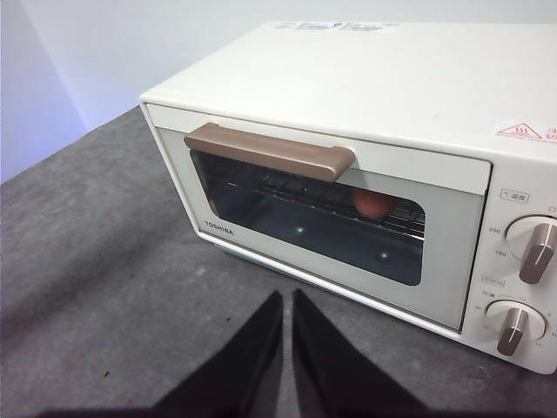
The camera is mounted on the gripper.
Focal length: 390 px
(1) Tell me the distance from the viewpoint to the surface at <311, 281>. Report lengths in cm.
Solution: approx. 39.4 cm
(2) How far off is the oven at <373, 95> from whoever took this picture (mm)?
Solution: approx. 282 mm
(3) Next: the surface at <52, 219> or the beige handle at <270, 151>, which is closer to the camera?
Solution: the beige handle at <270, 151>
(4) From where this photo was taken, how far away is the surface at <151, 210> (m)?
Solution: approx. 0.568 m
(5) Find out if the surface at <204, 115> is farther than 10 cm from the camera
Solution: yes
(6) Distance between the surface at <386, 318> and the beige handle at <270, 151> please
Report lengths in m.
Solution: approx. 0.204 m
